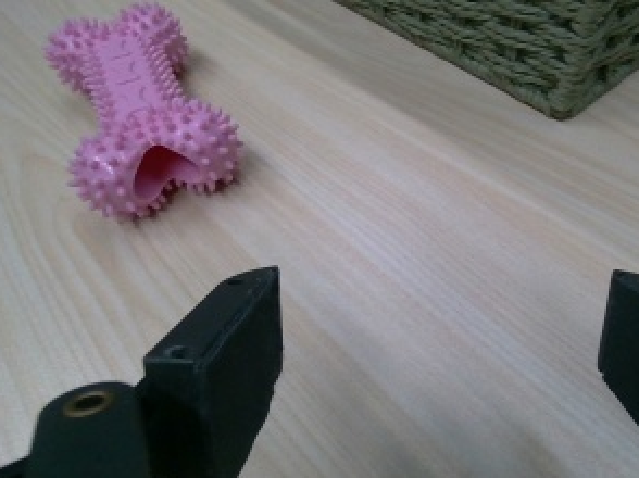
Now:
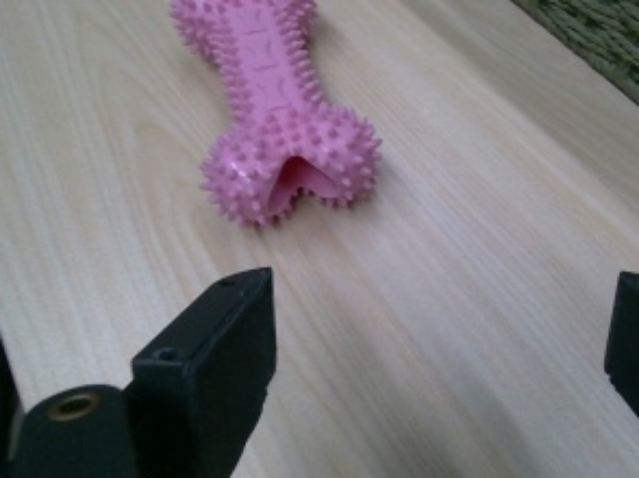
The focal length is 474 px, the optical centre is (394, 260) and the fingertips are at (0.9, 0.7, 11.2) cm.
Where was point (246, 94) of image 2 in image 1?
[110, 103]
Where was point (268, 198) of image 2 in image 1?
[133, 184]
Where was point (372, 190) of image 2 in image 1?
[238, 172]
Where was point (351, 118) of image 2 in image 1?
[204, 107]
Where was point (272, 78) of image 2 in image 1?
[134, 88]
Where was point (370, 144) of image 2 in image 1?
[225, 127]
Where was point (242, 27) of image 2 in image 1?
[108, 54]
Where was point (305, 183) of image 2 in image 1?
[175, 174]
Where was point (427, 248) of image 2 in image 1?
[295, 216]
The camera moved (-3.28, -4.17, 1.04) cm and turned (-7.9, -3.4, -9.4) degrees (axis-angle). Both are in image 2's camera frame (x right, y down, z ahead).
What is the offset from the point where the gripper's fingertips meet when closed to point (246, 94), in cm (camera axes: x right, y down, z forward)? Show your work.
In image 1: (110, 103)
Lens distortion: small
With the camera's turn undone = (110, 103) rotated by (7.9, 3.4, 9.4) degrees = (166, -11)
Disparity in y = -11 − 94 = -105 px
Pixels from centre = -11 − 260 = -271 px
Depth = (focal length × move down − pixels from centre × move ahead) ÷ disparity = (474 × (-4.17) − (-271) × 1.04) ÷ (-105) = (-1976.58 − (-281.84)) ÷ (-105) = -1694.74 ÷ (-105) = 16.1 cm
Right of the camera = (x − centre x) × depth ÷ focal length = (246 − 394) × 16.1 ÷ 474 = -5.0 cm
Down from the camera = (y − centre y) × depth ÷ focal length = (94 − 260) × 16.1 ÷ 474 = -5.6 cm
Offset = (right, down, depth) − fingertips = (-5.0, -5.6, 16.1) − (0.9, 0.7, 11.2) = (-5.9, -6.3, 4.9) cm
Between the fingers? no
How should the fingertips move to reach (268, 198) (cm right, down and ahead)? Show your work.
In image 1: (133, 184)
Lens distortion: small
With the camera's turn undone = (133, 184) rotated by (7.9, 3.4, 9.4) degrees = (181, 78)
Disparity in y = 78 − 198 = -120 px
Pixels from centre = 78 − 260 = -182 px
Depth = (focal length × move down − pixels from centre × move ahead) ÷ disparity = (474 × (-4.17) − (-182) × 1.04) ÷ (-120) = (-1976.58 − (-189.28)) ÷ (-120) = -1787.3 ÷ (-120) = 14.9 cm
Right of the camera = (x − centre x) × depth ÷ focal length = (268 − 394) × 14.9 ÷ 474 = -4.0 cm
Down from the camera = (y − centre y) × depth ÷ focal length = (198 − 260) × 14.9 ÷ 474 = -1.9 cm
Offset = (right, down, depth) − fingertips = (-4.0, -1.9, 14.9) − (0.9, 0.7, 11.2) = (-4.9, -2.6, 3.7) cm
Between the fingers? no
